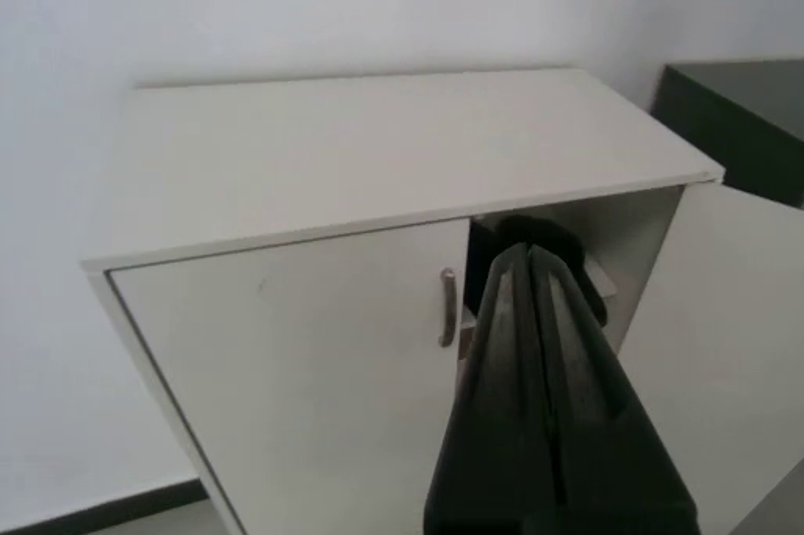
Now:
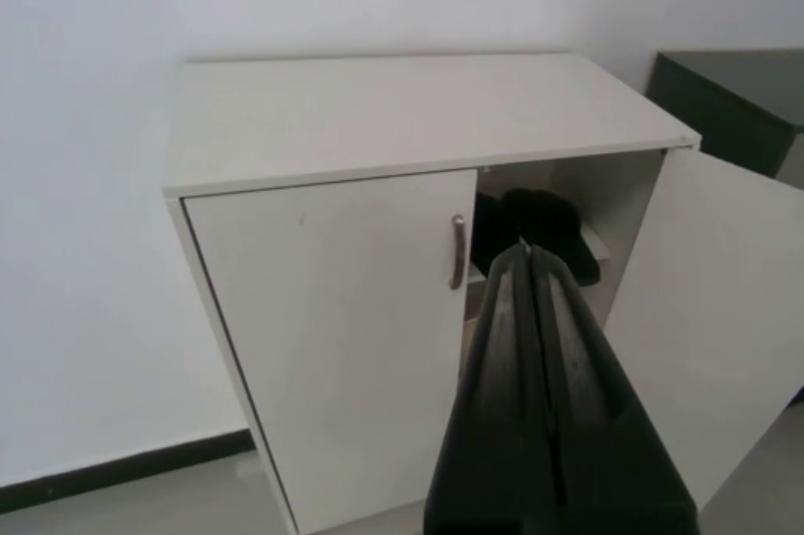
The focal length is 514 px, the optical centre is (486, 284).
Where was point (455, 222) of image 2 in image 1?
[445, 277]
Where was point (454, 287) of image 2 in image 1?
[445, 344]
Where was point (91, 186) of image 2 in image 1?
[34, 226]
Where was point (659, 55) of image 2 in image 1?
[667, 68]
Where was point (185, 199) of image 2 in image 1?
[112, 271]
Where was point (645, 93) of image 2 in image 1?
[652, 110]
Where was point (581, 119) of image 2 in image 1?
[588, 151]
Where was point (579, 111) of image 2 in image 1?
[586, 141]
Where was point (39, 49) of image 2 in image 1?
out of view
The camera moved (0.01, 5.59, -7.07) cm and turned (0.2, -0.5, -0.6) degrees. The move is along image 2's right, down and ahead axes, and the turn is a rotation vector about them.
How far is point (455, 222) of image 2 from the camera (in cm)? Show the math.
In image 1: (445, 277)
Lens distortion: small
Corrected for the turn = (445, 277) rotated by (-0.2, 0.5, 0.6) degrees = (450, 278)
Disparity in y = 278 - 222 = 56 px
Pixels from centre = 278 - 284 = -6 px
Depth = (focal length * move down - pixels from centre * move ahead) / disparity = (514 * 5.59 - (-6) * (-7.07)) / 56 = (2873.26 - 42.42) / 56 = 2830.84 / 56 = 50.6 cm
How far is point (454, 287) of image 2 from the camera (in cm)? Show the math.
In image 1: (445, 344)
Lens distortion: small
Corrected for the turn = (445, 344) rotated by (-0.2, 0.5, 0.6) degrees = (449, 345)
Disparity in y = 345 - 287 = 58 px
Pixels from centre = 345 - 284 = 61 px
Depth = (focal length * move down - pixels from centre * move ahead) / disparity = (514 * 5.59 - 61 * (-7.07)) / 58 = (2873.26 - (-431.27)) / 58 = 3304.53 / 58 = 57.0 cm
